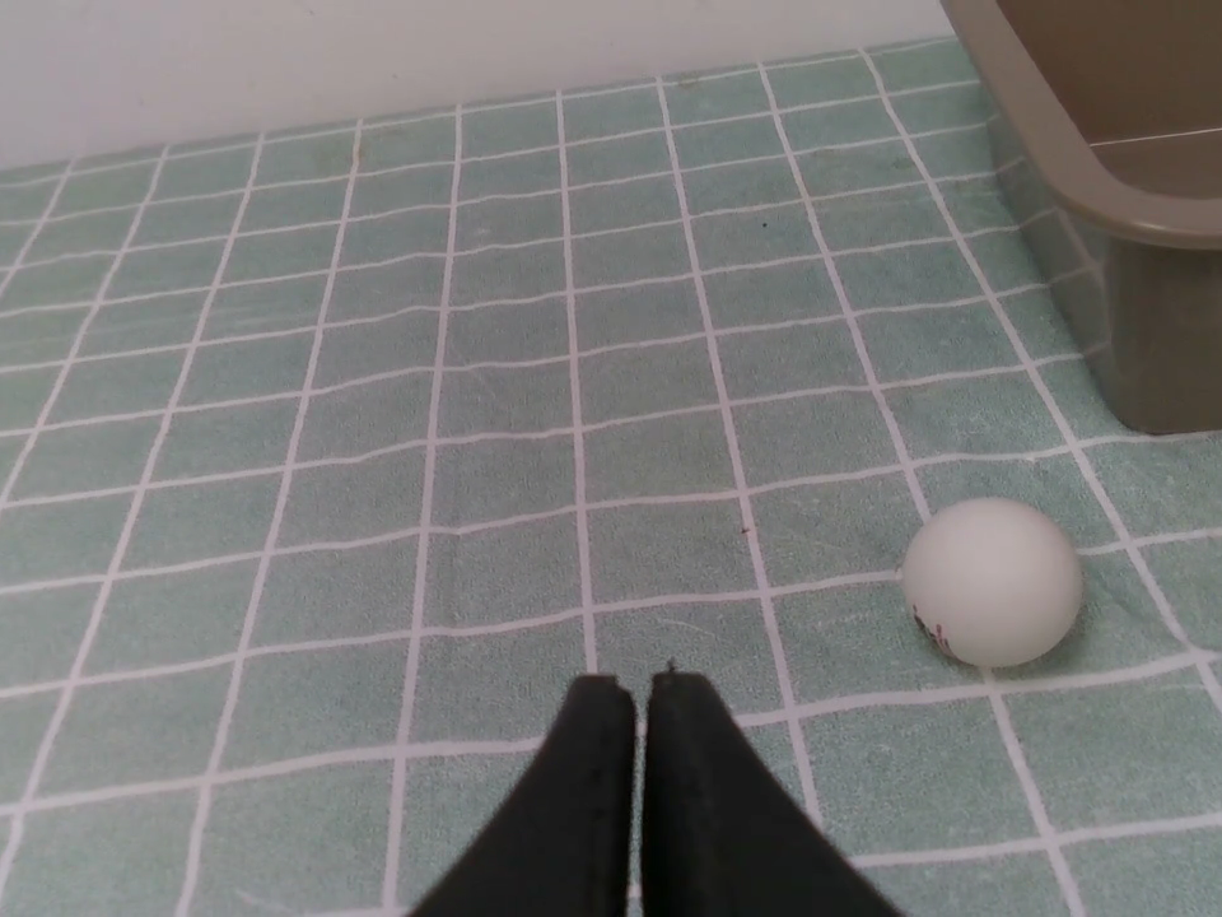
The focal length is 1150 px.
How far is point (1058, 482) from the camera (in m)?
0.321
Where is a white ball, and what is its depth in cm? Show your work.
Location: (992, 578)
Edges: (955, 503), (1033, 660)
Size in the image = √((1033 - 955)² + (660 - 503)²) = 175 px
True size ≈ 4.0 cm
Depth = focal length · true size / size in the image = 1150 · 4.0 / 175 = 26.3 cm
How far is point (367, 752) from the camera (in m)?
0.280
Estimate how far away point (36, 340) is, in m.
0.438
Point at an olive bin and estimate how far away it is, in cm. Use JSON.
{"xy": [1194, 229], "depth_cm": 25.0}
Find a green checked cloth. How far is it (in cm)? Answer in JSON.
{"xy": [303, 381], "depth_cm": 40.0}
